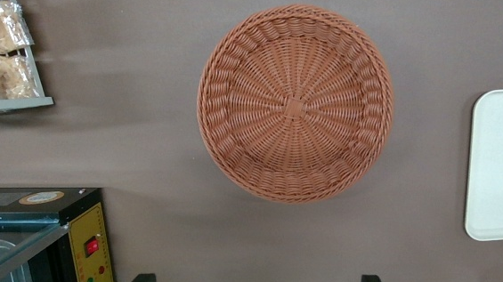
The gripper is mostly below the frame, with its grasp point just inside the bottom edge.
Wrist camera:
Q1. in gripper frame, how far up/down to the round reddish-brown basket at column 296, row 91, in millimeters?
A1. Up: 110mm.

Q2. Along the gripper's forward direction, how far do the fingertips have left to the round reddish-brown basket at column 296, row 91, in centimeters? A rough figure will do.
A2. ~41cm.

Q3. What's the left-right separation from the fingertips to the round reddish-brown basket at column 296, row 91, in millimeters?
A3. Right: 28mm.

